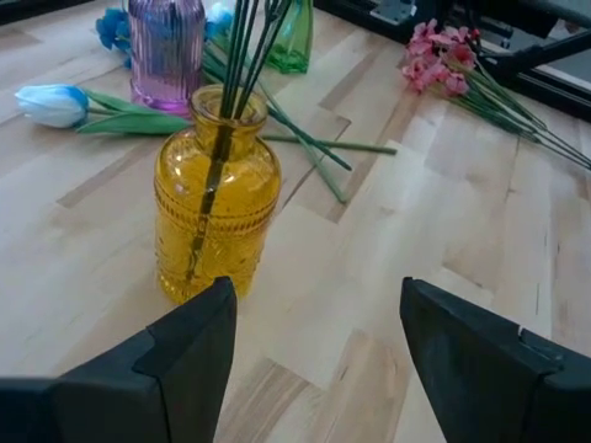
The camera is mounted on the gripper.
Prompt: So how far away from us is the yellow vase at (213, 196) in this picture? Give it in centimeters. Format: JSON
Response: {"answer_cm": 18.8}

Prompt: So how far away from us is pixel (462, 151) in this picture? Give it in centimeters. Format: JSON
Response: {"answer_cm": 44.5}

Prompt: So how far away from us is pixel (147, 275) in this picture? Give it in centimeters. Format: JSON
Response: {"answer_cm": 25.1}

Prompt: So how far away from us is pixel (584, 272) in this picture? Give it in centimeters. Format: JSON
Response: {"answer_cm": 35.3}

